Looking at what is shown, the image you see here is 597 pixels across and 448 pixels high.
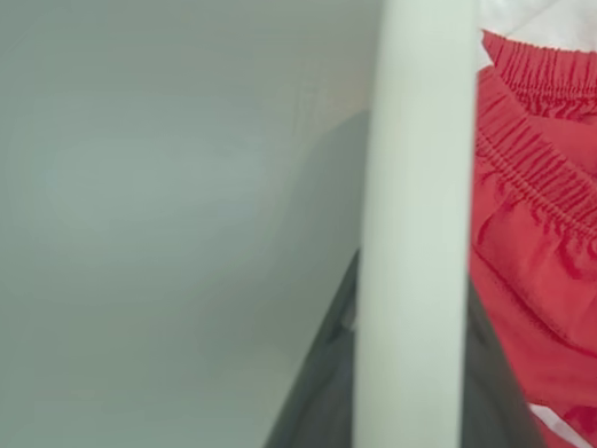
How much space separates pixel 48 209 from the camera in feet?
0.724

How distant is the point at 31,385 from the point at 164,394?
4.7cm

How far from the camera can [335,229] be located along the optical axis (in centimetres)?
22.3

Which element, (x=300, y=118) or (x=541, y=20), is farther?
(x=300, y=118)

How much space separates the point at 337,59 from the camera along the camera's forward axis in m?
0.220

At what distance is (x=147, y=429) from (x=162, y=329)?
3.9 cm

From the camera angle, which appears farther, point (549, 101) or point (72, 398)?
point (72, 398)

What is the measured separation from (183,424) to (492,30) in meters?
0.184

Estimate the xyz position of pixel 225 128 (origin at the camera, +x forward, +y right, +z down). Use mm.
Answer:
(221, -27, -36)

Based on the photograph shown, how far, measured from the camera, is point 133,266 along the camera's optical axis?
22.2 centimetres

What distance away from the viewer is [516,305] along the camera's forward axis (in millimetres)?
171

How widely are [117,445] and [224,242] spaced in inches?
3.45

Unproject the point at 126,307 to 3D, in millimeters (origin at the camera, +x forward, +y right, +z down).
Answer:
(223, -63, 32)

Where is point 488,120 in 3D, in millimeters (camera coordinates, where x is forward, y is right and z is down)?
(152, 53, -29)

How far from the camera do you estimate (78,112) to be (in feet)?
0.722

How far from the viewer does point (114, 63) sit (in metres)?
0.219

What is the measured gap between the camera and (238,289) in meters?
0.224

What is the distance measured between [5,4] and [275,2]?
0.310 feet

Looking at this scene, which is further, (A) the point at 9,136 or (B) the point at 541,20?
(A) the point at 9,136

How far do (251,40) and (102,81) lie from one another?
0.183 feet

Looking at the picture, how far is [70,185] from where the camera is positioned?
0.724 ft
